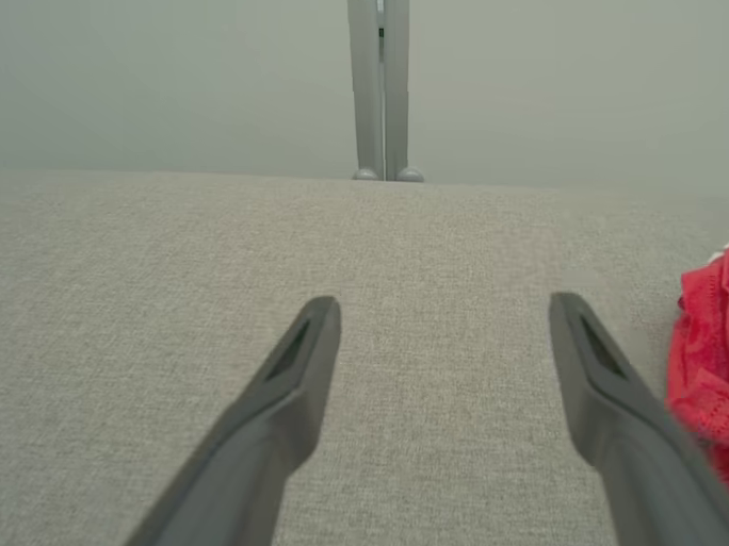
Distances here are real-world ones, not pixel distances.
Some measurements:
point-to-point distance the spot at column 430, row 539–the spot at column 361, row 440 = 5 centimetres.
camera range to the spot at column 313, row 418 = 9 centimetres.
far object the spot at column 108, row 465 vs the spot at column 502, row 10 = The spot at column 502, row 10.
